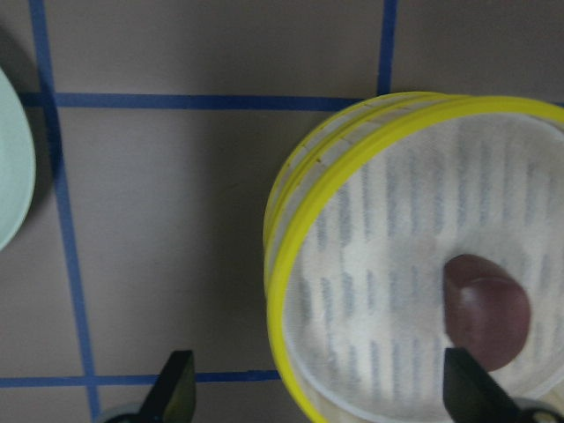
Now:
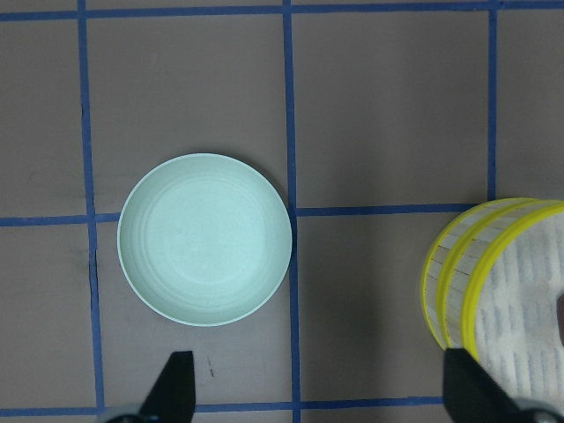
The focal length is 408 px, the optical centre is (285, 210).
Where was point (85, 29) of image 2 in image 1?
out of view
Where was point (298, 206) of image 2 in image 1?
[59, 90]
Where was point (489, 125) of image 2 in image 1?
out of view
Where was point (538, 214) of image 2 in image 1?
[418, 118]
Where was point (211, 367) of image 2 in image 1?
out of view
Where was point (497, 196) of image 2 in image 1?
[392, 88]
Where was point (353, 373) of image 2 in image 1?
[167, 341]
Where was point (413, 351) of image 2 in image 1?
[254, 314]
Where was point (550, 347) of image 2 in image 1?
[428, 335]
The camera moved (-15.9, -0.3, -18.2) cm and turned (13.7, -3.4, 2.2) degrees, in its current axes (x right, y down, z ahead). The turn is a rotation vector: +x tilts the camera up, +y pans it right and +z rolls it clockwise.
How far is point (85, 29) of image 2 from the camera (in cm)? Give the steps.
Same point in image 1: out of view, so can't triangulate
Depth by eye ≈ 47.9 cm
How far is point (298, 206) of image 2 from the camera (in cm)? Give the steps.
Same point in image 1: (59, 90)
Lens distortion: small
With the camera's turn undone = (59, 90) rotated by (-13.7, 3.4, -2.2) degrees = (95, 200)
Disparity in x = 95 − 298 = -203 px
Pixels from centre = 95 − 285 = -190 px
Depth = (focal length × move right − pixels from centre × move ahead) / disparity = (408 × (-15.9) − (-190) × (-18.2)) / (-203) = (-6487.2 − 3458) / (-203) = -9945.2 / (-203) = 49.0 cm
